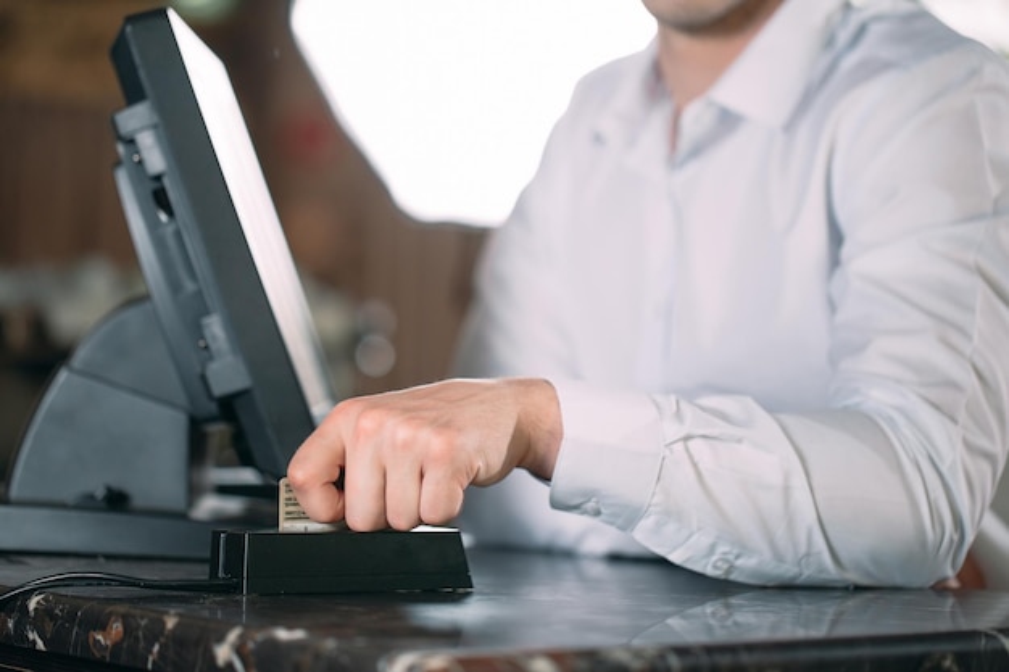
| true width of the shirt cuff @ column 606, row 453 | 7.3 centimeters |
